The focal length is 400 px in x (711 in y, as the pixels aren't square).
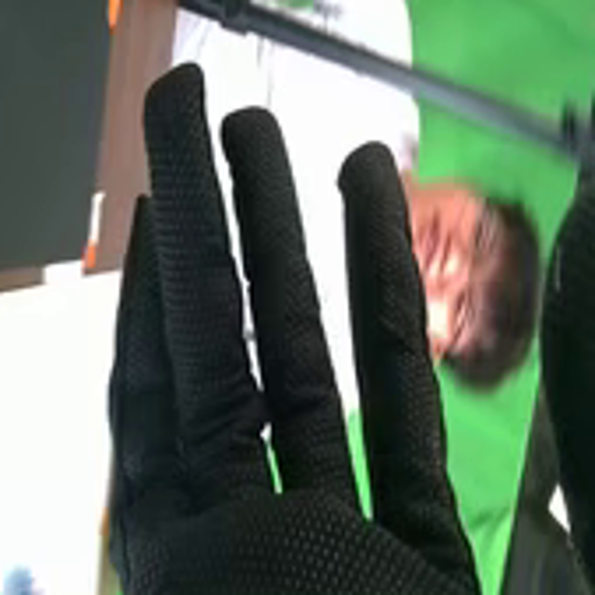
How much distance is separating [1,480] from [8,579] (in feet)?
0.159

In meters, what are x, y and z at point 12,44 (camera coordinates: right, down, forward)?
(-0.156, -0.078, 0.213)

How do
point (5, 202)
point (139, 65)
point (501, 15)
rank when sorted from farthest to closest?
point (501, 15) → point (139, 65) → point (5, 202)

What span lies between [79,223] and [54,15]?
9.0 centimetres

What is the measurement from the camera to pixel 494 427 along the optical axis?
129.7cm

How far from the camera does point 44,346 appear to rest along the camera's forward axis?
27.6 cm

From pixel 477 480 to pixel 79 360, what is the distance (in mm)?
1291

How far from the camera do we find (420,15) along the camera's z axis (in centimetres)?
126.4

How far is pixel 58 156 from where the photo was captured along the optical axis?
26.4 cm

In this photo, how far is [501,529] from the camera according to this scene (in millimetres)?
1334

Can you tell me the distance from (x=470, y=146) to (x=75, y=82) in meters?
1.100

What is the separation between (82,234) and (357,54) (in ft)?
1.013

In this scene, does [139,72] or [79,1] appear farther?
[139,72]

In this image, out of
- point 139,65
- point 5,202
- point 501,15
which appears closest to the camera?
point 5,202

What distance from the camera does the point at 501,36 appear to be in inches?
49.45

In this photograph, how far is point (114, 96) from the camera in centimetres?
32.6

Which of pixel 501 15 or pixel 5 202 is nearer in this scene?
pixel 5 202

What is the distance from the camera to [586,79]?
125.3 centimetres

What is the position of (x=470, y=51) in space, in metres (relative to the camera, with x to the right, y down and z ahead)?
(0.540, -0.435, 1.257)

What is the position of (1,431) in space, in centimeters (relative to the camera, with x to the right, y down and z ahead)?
(-18.6, 4.7, 24.4)

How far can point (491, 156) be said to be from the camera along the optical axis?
1146 millimetres

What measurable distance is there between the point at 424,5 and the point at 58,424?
1.260m

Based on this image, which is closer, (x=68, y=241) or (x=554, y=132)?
(x=68, y=241)
